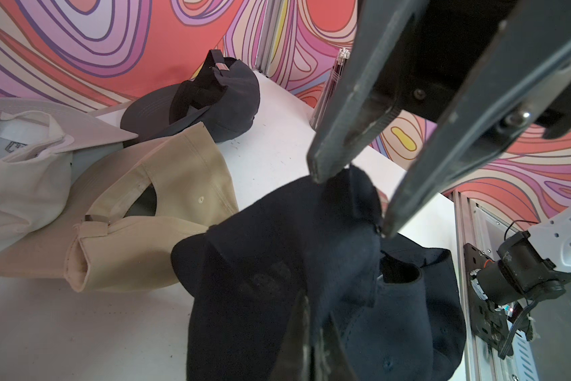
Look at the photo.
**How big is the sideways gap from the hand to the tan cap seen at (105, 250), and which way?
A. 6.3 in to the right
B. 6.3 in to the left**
B

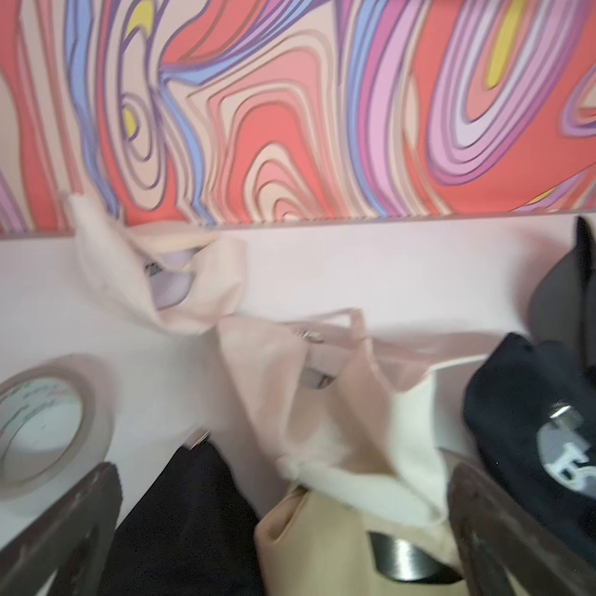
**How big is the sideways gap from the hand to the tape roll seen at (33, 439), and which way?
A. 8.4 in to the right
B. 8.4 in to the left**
B

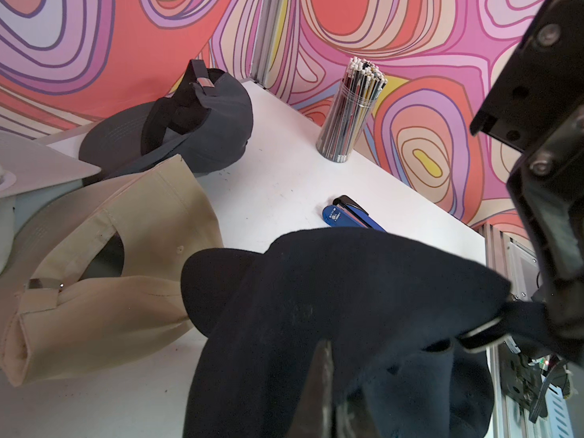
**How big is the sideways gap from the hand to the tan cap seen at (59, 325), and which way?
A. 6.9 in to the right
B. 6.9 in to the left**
B

